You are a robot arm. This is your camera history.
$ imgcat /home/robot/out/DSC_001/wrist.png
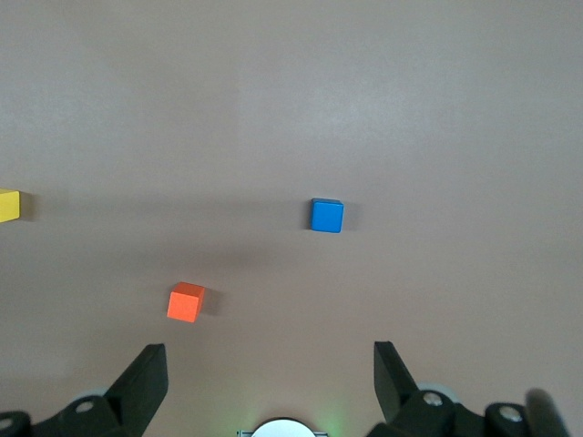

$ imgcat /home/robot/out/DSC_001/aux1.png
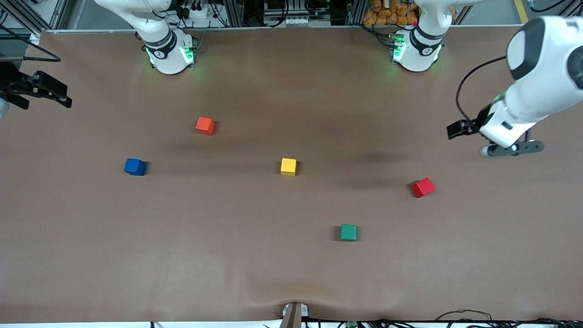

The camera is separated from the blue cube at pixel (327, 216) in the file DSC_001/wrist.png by 58.9 centimetres.
